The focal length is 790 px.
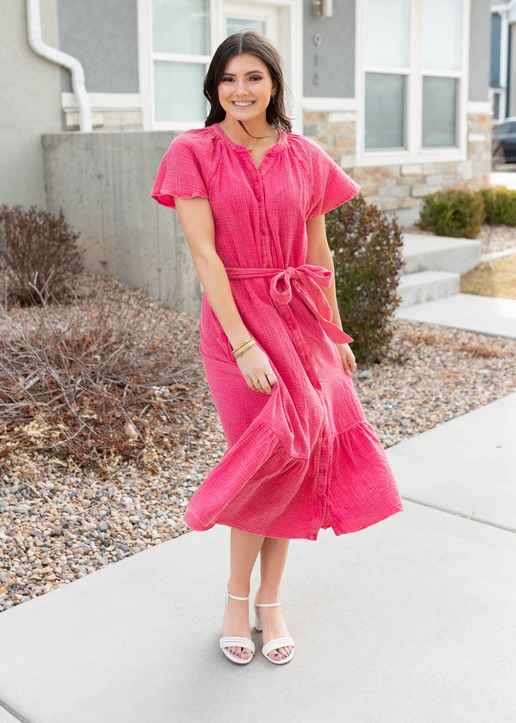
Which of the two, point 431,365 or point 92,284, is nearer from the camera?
point 431,365

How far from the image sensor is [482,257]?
8.74 meters

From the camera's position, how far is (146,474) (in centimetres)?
332

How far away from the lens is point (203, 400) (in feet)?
13.5

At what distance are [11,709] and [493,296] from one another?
6.15 meters

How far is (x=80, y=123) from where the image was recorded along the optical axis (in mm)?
6691

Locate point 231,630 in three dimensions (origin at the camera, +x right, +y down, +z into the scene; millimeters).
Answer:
(-72, 745, 2174)

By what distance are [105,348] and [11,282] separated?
6.38 feet

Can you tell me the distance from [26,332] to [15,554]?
1.48 metres

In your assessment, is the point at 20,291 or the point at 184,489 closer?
the point at 184,489

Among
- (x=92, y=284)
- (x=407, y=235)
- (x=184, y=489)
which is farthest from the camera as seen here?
(x=407, y=235)

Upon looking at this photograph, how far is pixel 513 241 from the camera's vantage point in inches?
389

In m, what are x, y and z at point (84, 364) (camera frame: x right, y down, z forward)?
(-0.82, 0.01, 3.73)

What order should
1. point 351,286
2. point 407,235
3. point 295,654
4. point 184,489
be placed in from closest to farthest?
point 295,654 < point 184,489 < point 351,286 < point 407,235

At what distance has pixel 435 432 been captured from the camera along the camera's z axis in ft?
12.8

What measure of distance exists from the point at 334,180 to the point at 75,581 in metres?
1.49

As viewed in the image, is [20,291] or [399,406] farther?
[20,291]

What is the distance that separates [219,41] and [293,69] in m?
1.01

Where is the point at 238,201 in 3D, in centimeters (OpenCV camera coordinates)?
(-5, -40, 199)

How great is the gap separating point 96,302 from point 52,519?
200cm

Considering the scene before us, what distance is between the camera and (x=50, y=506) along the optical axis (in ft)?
9.86

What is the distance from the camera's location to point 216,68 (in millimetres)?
2000

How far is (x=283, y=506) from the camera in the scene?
203 cm
